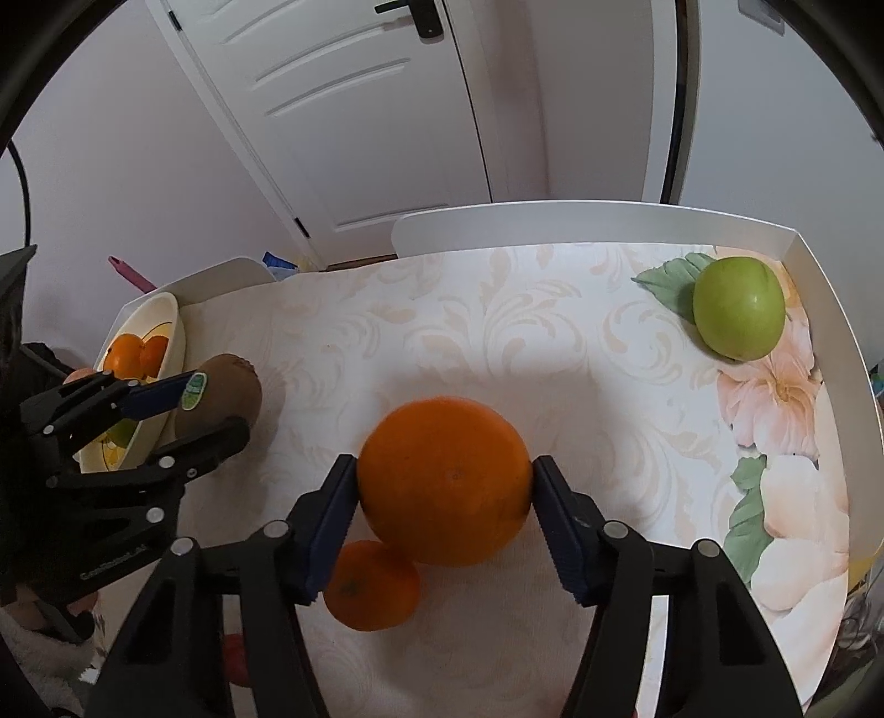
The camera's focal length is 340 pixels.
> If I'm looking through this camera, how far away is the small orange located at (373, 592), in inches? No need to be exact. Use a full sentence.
From where the picture was taken, the small orange located at (373, 592) is about 4 inches away.
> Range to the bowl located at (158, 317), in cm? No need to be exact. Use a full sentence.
The camera sees the bowl located at (158, 317) at a depth of 25 centimeters.
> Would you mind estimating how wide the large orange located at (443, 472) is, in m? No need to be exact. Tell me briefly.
The large orange located at (443, 472) is roughly 0.06 meters across.
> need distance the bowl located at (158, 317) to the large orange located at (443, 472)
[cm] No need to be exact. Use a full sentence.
As the crow flies, the bowl located at (158, 317) to the large orange located at (443, 472) is 34 centimeters.
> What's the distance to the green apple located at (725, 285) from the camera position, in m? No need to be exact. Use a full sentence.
The range from the camera to the green apple located at (725, 285) is 0.10 meters.
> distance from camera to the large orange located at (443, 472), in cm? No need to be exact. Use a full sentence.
The depth of the large orange located at (443, 472) is 10 centimeters.
